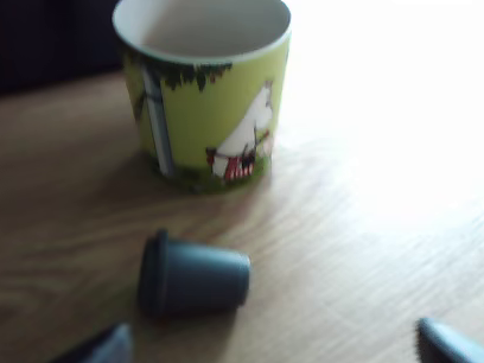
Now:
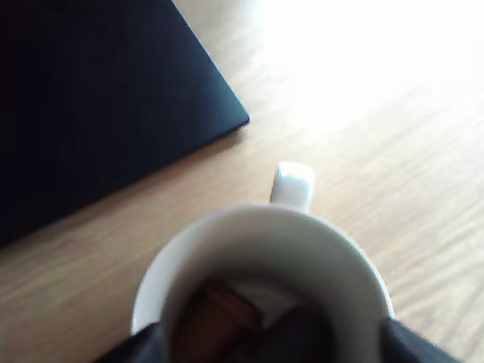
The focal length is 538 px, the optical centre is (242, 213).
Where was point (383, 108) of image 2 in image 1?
[333, 43]
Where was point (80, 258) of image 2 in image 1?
[92, 98]
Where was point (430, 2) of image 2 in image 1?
[373, 0]
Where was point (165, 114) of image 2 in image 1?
hidden
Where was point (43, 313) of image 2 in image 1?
[57, 122]
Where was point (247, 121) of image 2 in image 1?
hidden
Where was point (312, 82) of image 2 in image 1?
hidden
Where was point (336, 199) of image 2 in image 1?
[291, 82]
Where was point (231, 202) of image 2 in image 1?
hidden
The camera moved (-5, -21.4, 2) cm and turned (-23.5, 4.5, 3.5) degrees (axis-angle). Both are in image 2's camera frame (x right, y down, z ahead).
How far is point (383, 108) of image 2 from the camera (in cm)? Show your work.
In image 1: (333, 43)
Lens distortion: small
With the camera's turn undone = (333, 43) rotated by (23.5, -4.5, -3.5) degrees = (286, -257)
Disparity in y = -257 - 108 = -365 px
Pixels from centre = -257 - 213 = -470 px
Depth = (focal length * move down - pixels from centre * move ahead) / disparity = (538 * (-21.4) - (-470) * 2) / (-365) = (-11513.2 - (-940)) / (-365) = -10573.2 / (-365) = 29.0 cm
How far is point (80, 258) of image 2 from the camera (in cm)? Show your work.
In image 1: (92, 98)
Lens distortion: small
With the camera's turn undone = (92, 98) rotated by (23.5, -4.5, -3.5) degrees = (-7, -166)
Disparity in y = -166 - 258 = -424 px
Pixels from centre = -166 - 213 = -379 px
Depth = (focal length * move down - pixels from centre * move ahead) / disparity = (538 * (-21.4) - (-379) * 2) / (-424) = (-11513.2 - (-758)) / (-424) = -10755.2 / (-424) = 25.4 cm
